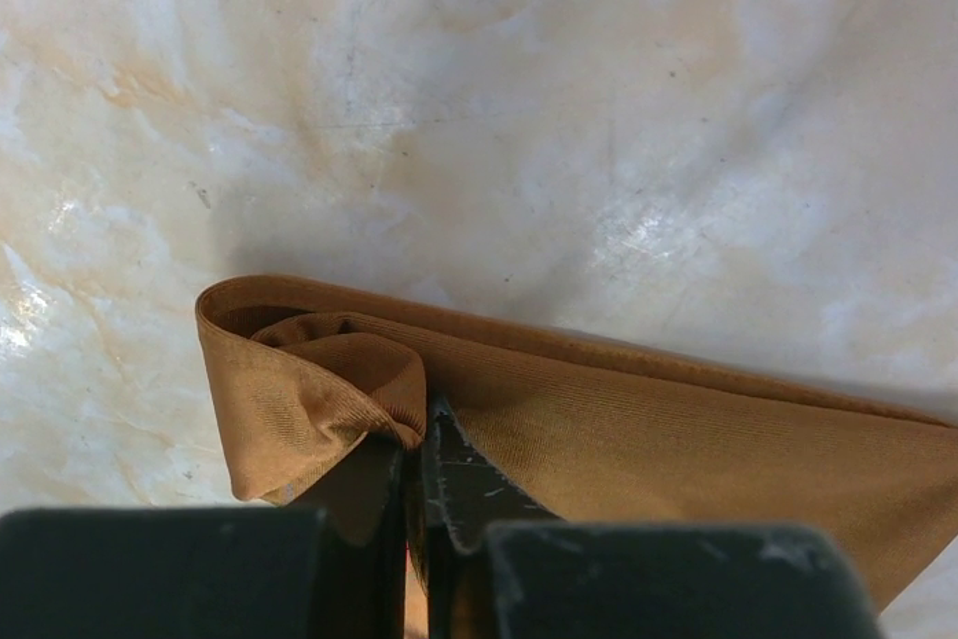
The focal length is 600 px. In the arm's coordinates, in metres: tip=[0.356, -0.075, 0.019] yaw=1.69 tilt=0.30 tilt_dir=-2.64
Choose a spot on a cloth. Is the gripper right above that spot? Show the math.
Cloth: pixel (637, 433)
Where the gripper would land: (419, 396)
Offset right in the image ≈ 0.052 m
Offset up in the image ≈ 0.000 m
Image right, in the arm's axes = (cos(yaw), sin(yaw)) = (cos(1.69), sin(1.69)) = (-0.119, 0.993)
Image up, in the arm's axes = (-sin(yaw), cos(yaw)) = (-0.993, -0.119)
Move = offset right · image right + offset up · image up = 0.052 · (-0.119, 0.993) + 0.000 · (-0.993, -0.119) = (-0.006, 0.052) m
Goal = tip + move = (0.356, -0.075) + (-0.006, 0.052) = (0.350, -0.023) m
Length of the move = √((-0.006)² + 0.052²) = 0.052 m
Lined up (within 0.02 m)? 0.052 ≥ 0.02, so no
